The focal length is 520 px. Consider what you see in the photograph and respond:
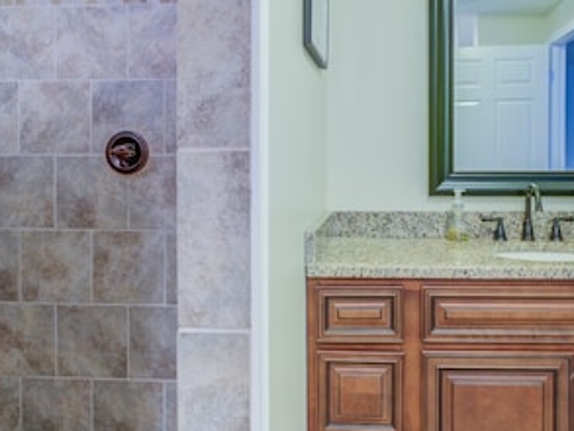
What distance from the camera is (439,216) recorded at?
1.98 meters

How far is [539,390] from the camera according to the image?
1470 mm

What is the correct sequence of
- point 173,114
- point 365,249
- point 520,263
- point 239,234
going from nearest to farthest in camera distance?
point 239,234, point 520,263, point 365,249, point 173,114

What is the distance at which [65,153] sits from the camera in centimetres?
237

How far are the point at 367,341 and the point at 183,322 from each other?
2.12 ft

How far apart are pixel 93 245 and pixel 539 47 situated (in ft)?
6.56

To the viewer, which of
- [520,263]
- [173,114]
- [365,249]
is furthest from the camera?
[173,114]

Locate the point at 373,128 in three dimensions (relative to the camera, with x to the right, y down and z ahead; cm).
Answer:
(35, -35, 201)

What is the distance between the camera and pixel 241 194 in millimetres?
1042

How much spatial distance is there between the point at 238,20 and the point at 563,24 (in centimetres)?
146

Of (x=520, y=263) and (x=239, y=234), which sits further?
(x=520, y=263)

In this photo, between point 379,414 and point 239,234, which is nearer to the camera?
point 239,234

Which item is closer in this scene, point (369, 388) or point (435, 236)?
point (369, 388)

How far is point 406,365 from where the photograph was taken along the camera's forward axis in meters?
1.54

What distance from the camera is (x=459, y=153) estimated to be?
76.6 inches

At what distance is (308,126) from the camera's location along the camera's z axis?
5.17 ft

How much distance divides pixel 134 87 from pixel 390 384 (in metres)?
1.57

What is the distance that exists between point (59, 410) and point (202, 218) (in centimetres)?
182

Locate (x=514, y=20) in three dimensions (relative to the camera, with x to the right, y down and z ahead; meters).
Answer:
(0.88, -0.76, 1.85)

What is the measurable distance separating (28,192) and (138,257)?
0.55 meters

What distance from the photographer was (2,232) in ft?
8.07

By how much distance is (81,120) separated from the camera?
234 centimetres

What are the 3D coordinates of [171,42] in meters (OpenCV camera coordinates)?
(-0.47, -0.74, 2.23)
